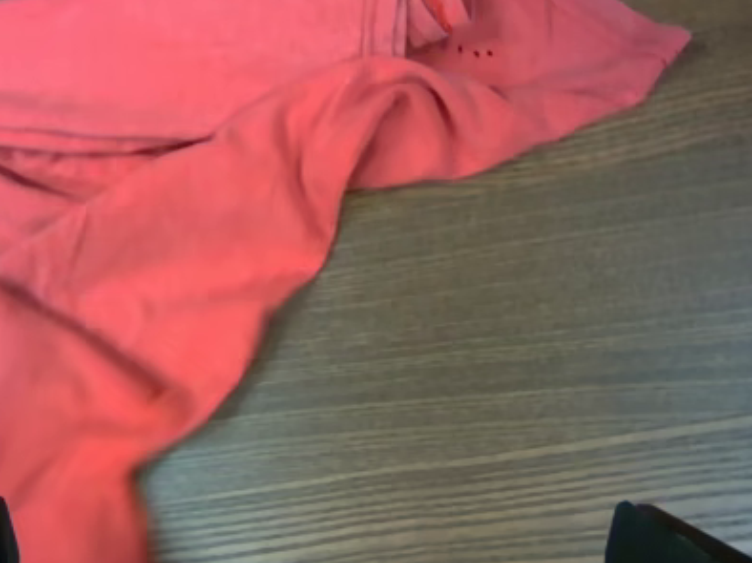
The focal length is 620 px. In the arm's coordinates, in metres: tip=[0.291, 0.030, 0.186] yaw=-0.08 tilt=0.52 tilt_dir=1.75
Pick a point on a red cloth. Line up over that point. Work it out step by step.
Red cloth: at (39, 172)
Going straight down, the gripper lands at: (387, 408)
Gap right in the picture ≈ -0.185 m
Gap up in the picture ≈ 0.121 m
Picture right, in the arm's axes = (cos(yaw), sin(yaw)) = (cos(-0.08), sin(-0.08)) = (0.997, -0.080)
Picture up, in the arm's axes = (-sin(yaw), cos(yaw)) = (0.080, 0.997)
Move = gap right × picture right + gap up × picture up = -0.185 × (0.997, -0.080) + 0.121 × (0.080, 0.997) = (-0.175, 0.135) m
New position = tip + move = (0.291, 0.030) + (-0.175, 0.135) = (0.116, 0.165) m
Distance to move = √((-0.175)² + 0.135²) = 0.221 m
Lined up already (within 0.02 m)? 0.221 ≥ 0.02, so no
